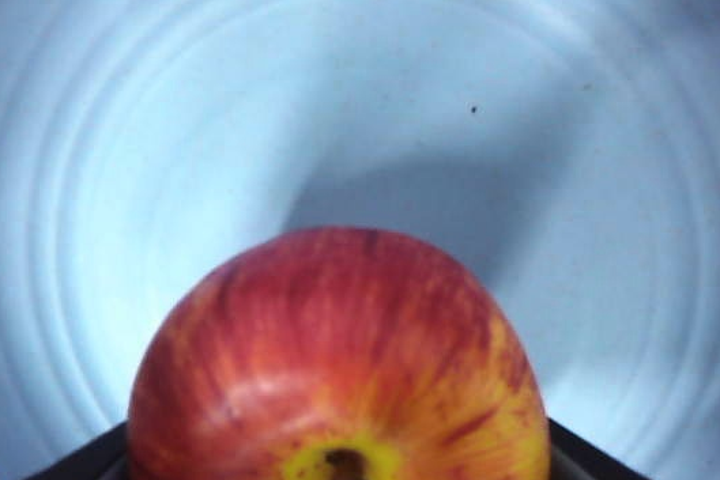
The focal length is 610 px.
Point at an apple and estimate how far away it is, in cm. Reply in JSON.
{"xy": [338, 416], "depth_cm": 8.2}
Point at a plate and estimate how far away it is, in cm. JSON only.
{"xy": [123, 128], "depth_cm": 14.1}
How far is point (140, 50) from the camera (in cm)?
13.2
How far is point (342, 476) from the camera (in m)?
0.085
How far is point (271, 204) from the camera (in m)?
0.152
